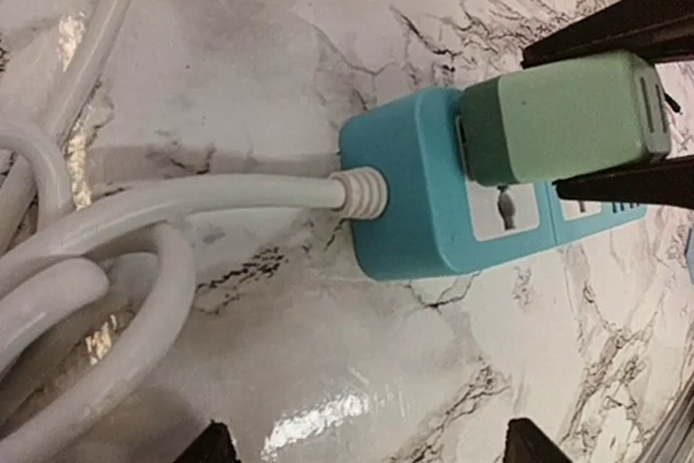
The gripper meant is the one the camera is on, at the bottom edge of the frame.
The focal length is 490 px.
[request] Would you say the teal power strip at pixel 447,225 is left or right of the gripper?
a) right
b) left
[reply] a
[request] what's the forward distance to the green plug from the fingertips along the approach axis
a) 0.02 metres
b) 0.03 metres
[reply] b
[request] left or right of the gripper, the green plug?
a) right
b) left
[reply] a
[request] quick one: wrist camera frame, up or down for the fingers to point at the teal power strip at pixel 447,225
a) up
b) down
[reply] a
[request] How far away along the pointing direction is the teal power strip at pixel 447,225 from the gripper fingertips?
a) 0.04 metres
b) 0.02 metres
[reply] a
